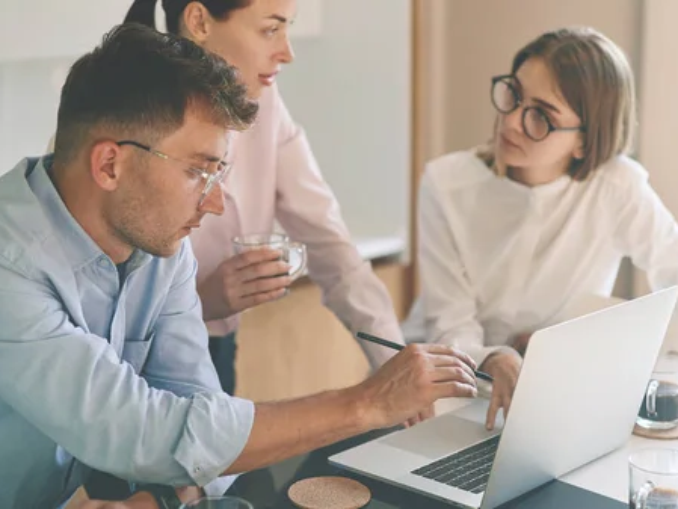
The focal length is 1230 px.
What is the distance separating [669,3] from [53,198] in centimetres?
180

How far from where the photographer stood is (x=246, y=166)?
7.73 feet

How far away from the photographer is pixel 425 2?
337cm

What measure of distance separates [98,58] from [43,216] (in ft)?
0.71

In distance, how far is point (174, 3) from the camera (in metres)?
2.10

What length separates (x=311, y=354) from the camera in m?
3.13

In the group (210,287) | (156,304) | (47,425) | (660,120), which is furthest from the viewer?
(660,120)

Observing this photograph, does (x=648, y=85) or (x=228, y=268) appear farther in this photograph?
(x=648, y=85)

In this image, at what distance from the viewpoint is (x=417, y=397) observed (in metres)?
1.58

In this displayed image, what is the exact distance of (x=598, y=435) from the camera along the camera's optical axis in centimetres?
175

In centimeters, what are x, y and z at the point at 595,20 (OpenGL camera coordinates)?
(64, 58, -305)

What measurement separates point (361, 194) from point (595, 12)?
77 centimetres

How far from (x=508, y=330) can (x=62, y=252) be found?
1.11 m

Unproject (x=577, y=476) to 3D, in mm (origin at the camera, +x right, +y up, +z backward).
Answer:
(334, -311, -1716)

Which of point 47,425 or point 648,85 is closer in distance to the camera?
point 47,425

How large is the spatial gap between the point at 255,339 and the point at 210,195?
1397mm

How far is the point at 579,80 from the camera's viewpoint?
239 centimetres

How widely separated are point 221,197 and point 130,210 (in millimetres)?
120

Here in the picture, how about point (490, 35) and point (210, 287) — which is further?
point (490, 35)

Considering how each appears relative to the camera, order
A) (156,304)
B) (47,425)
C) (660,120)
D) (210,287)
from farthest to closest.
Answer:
(660,120), (210,287), (156,304), (47,425)

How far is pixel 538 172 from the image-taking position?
250 cm

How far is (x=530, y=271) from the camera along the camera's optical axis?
8.18 ft

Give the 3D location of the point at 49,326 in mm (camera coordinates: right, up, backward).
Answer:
(-343, -86, -1470)
